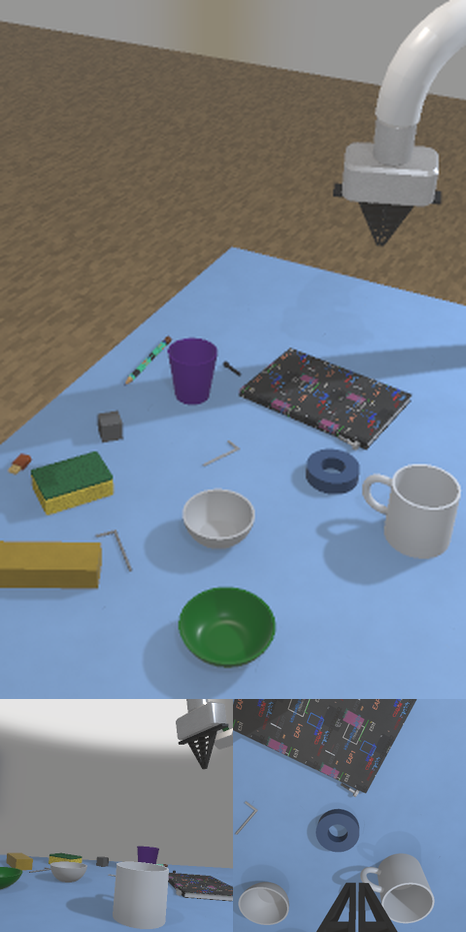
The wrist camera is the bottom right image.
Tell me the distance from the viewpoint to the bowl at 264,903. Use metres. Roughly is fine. 0.46 m
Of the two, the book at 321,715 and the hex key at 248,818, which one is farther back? The hex key
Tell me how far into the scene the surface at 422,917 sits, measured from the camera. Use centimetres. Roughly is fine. 37 cm
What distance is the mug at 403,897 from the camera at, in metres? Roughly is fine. 0.43 m
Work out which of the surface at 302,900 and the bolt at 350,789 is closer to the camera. The bolt at 350,789
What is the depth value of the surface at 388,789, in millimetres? 372 mm
